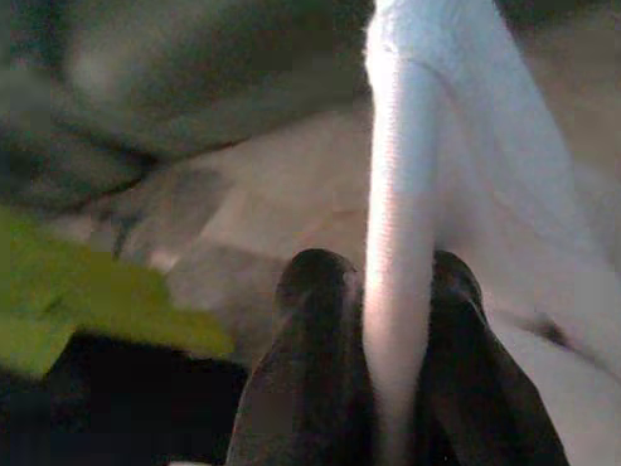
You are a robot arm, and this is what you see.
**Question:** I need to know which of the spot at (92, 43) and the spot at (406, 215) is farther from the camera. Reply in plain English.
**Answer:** From the camera's viewpoint, the farther of the spot at (92, 43) and the spot at (406, 215) is the spot at (92, 43).

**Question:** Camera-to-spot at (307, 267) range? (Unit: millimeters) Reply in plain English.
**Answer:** Looking through the camera, the spot at (307, 267) is about 78mm away.

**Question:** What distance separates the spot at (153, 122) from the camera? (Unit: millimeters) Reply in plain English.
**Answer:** Seen from the camera, the spot at (153, 122) lies at a depth of 987mm.

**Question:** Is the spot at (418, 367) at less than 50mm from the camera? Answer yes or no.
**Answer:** No.

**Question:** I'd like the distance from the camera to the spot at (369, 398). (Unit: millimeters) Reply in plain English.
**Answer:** From where the picture was taken, the spot at (369, 398) is about 61mm away.

